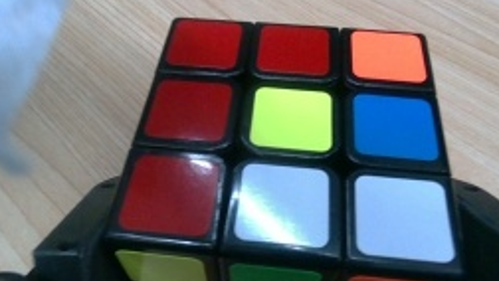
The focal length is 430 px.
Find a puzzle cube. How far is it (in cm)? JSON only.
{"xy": [282, 238], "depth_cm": 5.9}
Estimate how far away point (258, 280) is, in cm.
6.4
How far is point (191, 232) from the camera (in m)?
0.060
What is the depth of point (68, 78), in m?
0.166
